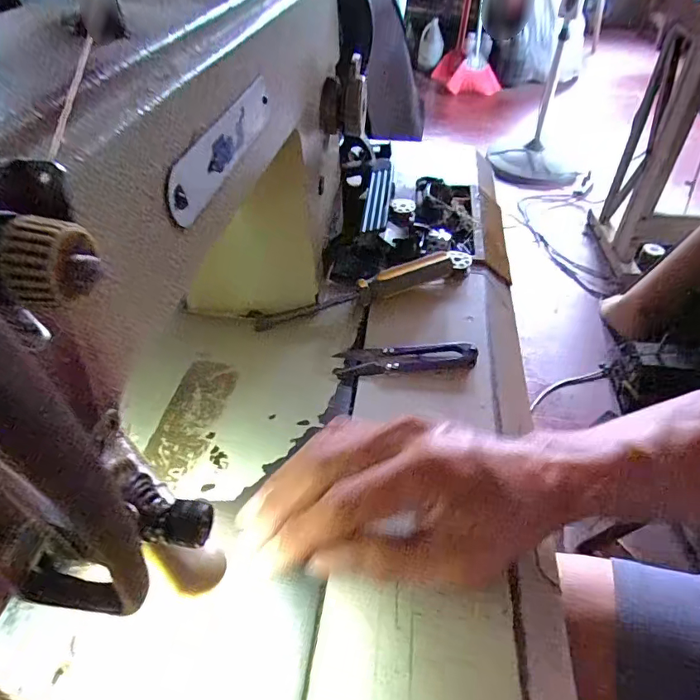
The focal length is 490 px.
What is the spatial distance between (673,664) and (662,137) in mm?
1880

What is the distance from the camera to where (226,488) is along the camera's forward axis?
0.923ft

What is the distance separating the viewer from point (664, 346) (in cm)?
122.5

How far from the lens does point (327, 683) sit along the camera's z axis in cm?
21.3

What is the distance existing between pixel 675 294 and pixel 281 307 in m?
1.45

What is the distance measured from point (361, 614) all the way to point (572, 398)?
4.253ft

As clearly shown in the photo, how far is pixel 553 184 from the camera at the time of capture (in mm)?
2189

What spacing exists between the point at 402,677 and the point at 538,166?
2.40 m

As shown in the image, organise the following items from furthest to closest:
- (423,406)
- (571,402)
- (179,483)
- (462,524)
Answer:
(571,402) > (423,406) > (179,483) > (462,524)

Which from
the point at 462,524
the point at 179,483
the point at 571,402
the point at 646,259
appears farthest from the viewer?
the point at 646,259

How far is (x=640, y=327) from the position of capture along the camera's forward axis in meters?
1.51

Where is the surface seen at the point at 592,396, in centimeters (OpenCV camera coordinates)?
(67.9, 13.1, 137.1)

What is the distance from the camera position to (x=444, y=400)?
331 millimetres

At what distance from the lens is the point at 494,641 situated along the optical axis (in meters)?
0.23

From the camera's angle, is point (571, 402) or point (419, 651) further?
point (571, 402)

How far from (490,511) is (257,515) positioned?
0.10 meters

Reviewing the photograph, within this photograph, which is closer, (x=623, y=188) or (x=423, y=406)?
(x=423, y=406)

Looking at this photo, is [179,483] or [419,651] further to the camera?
[179,483]

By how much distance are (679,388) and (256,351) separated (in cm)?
125.8

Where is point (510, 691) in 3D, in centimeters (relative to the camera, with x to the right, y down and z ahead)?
(7.0, 14.8, 21.3)

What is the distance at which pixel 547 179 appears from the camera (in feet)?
7.23

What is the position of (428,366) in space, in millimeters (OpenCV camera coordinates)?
(56, 12, 349)

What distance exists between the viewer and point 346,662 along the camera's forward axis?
219 mm
